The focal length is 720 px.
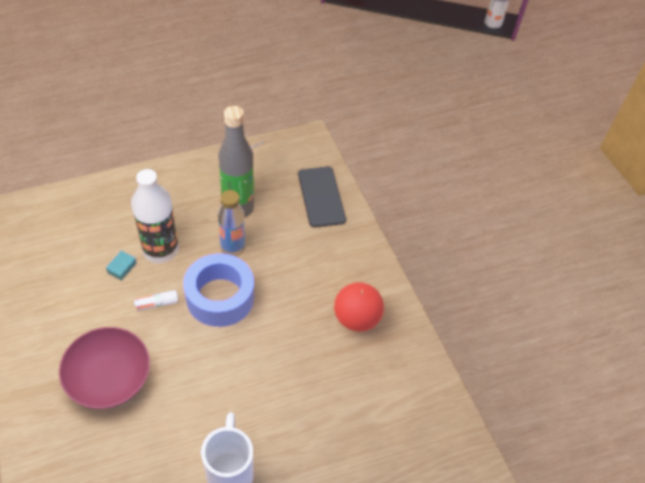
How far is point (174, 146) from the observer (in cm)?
254.7

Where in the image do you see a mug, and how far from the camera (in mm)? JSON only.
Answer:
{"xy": [227, 458], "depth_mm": 1028}

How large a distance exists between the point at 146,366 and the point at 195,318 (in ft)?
0.416

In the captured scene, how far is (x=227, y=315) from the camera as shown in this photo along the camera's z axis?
3.752 ft

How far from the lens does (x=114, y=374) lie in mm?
1095

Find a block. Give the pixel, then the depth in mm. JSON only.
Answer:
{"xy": [121, 265], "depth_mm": 1206}

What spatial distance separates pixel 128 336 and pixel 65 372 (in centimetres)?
11.1

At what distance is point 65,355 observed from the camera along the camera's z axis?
1.073 meters

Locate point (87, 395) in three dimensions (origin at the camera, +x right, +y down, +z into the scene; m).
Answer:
(-0.361, 0.238, 1.065)

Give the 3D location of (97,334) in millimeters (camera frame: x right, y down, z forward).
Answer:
(-357, 148, 1109)

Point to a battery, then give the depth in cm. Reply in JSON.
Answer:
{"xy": [155, 301], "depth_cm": 116.6}

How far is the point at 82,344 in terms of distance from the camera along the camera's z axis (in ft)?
3.609

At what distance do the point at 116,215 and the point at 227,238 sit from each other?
0.783 feet

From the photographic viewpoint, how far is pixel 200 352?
1135 mm

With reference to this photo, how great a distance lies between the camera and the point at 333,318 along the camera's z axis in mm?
1192

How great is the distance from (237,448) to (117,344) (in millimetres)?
266

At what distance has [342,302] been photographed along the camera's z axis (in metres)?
1.139
